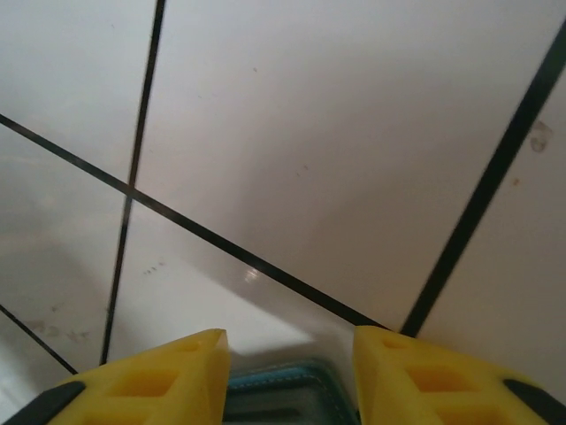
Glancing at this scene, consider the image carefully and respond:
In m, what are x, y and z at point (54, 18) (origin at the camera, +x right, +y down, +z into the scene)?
(-0.081, -0.070, 0.123)

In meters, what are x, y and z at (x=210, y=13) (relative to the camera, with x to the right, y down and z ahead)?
(-0.020, -0.055, 0.095)

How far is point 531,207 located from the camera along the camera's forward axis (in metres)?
0.071

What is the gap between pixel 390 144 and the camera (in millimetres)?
80

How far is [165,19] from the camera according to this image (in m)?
0.102

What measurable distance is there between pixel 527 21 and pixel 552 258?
47 millimetres

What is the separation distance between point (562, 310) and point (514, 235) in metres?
0.018

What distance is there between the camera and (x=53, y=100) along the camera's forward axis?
131mm

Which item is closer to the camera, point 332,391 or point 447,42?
point 447,42

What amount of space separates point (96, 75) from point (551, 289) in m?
0.143

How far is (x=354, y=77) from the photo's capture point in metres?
0.081

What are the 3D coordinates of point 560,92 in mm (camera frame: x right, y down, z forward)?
(52, -23, 65)

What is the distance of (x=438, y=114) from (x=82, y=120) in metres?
0.119

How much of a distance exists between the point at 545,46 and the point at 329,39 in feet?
0.141

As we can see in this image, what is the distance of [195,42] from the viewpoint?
3.88 inches

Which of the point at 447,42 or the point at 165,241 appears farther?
the point at 165,241

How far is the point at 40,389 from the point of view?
18.1cm

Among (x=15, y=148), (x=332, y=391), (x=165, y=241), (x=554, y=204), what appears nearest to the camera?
(x=554, y=204)

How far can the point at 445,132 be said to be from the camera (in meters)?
0.075

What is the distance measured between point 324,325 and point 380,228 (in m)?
0.032

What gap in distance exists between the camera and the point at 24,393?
191mm

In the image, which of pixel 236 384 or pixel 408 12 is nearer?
pixel 408 12

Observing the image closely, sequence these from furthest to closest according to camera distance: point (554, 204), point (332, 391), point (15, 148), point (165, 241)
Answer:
point (15, 148) > point (165, 241) > point (332, 391) > point (554, 204)
